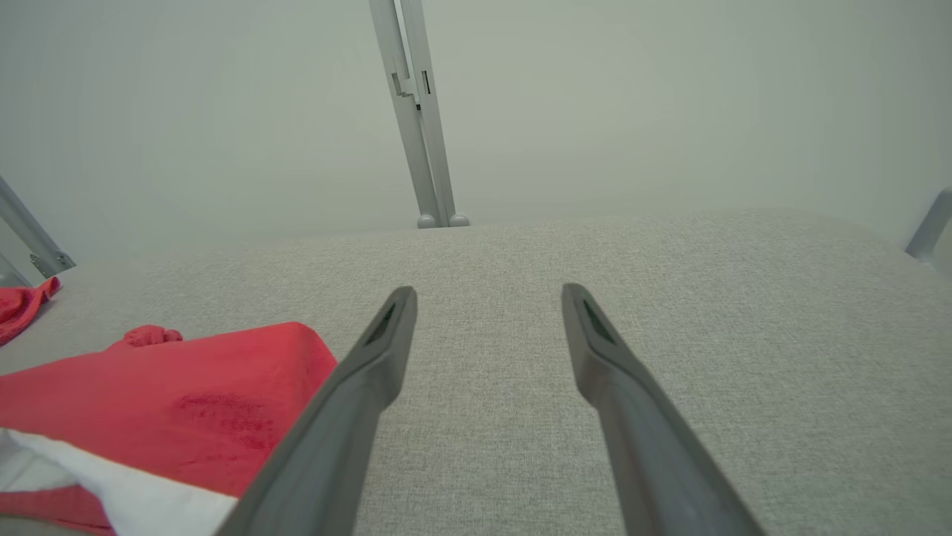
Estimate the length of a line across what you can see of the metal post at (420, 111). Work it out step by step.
True size ~ 7.7 cm
Opposite edges: (396, 117), (438, 108)
Size in pixels = sqrt((438 - 396)**2 + (117 - 108)**2) = 43 px
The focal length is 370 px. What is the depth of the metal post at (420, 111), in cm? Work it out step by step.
Distance = focal length * true size / size in pixels = 370 * 7.7 / 43 = 66.3 cm
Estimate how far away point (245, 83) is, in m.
0.632
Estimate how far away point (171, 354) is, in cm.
18.8
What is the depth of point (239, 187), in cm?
74.6
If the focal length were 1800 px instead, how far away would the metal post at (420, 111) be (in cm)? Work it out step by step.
Distance = focal length * true size / size in pixels = 1800 * 7.7 / 43 = 322.3 cm
